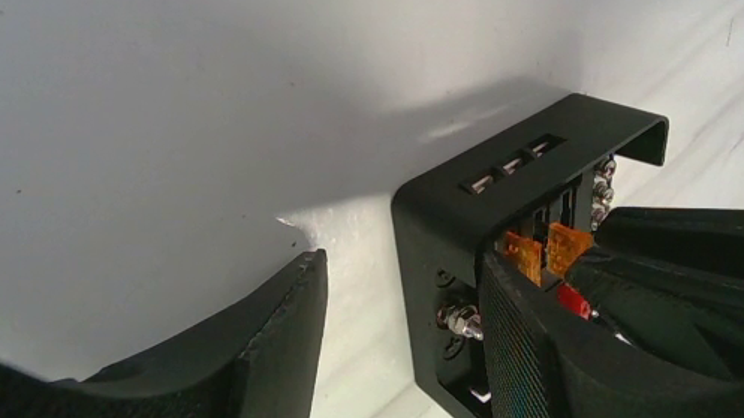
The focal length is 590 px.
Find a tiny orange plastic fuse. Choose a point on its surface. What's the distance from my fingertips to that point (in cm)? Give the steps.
Where the fingertips would meet: pixel (377, 257), depth ≈ 15.0 cm
Tiny orange plastic fuse: pixel (569, 243), depth ≈ 16.6 cm
Ahead = object depth - fingertip depth = 16.6 - 15.0 = 1.6 cm
Right of the fingertips ≈ 5.3 cm
Down from the fingertips ≈ -0.2 cm
Straight-line distance = √(ahead² + right² + down²) = √(1.6² + 5.3² + (-0.2)²) = 5.5 cm
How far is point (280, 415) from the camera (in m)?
0.101
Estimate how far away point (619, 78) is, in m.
0.216
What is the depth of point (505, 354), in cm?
11.2
